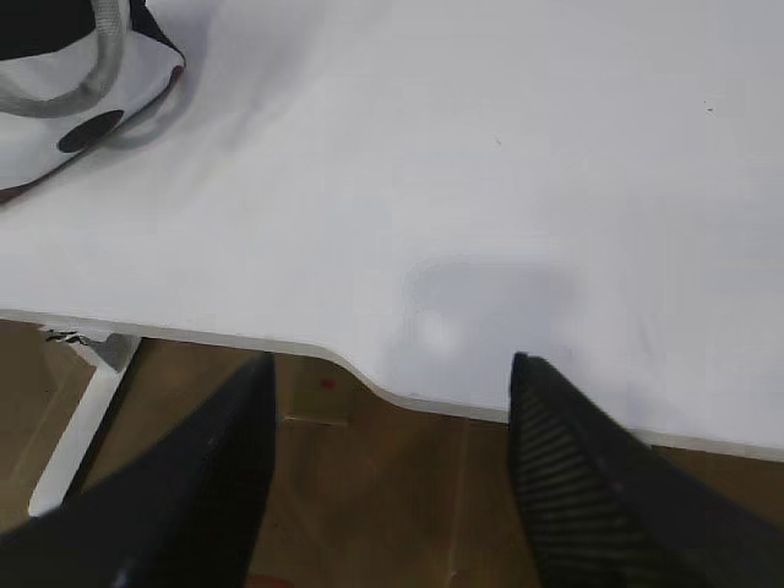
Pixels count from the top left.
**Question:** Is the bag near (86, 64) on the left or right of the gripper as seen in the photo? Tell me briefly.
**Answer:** From what I can see, left.

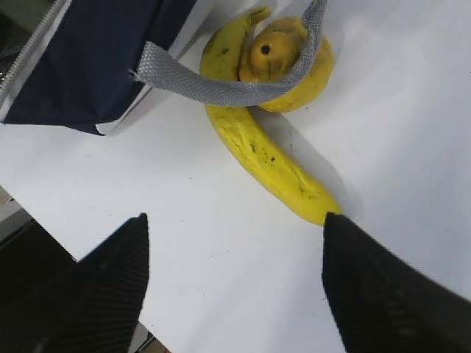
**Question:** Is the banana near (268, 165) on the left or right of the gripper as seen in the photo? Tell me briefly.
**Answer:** From what I can see, right.

